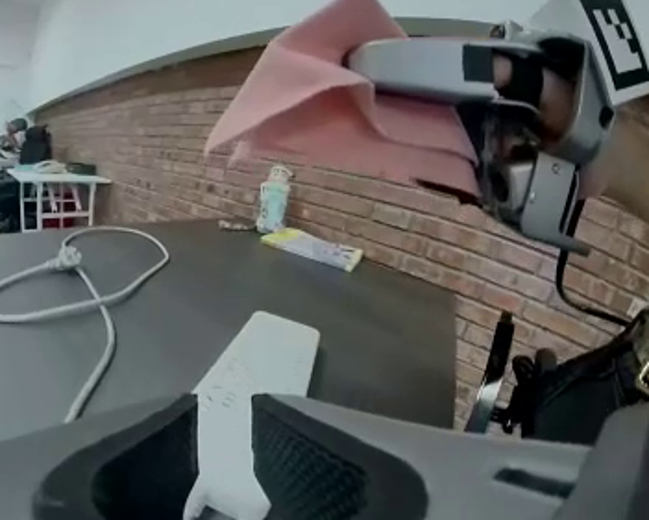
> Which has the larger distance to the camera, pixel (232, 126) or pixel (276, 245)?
pixel (276, 245)
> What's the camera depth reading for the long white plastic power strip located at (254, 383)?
approx. 22.8 cm
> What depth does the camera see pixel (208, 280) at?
approx. 46.5 cm
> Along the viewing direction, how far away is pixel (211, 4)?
approx. 83.6 cm
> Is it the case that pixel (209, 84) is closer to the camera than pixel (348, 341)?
no
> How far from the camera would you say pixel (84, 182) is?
approx. 134.1 cm
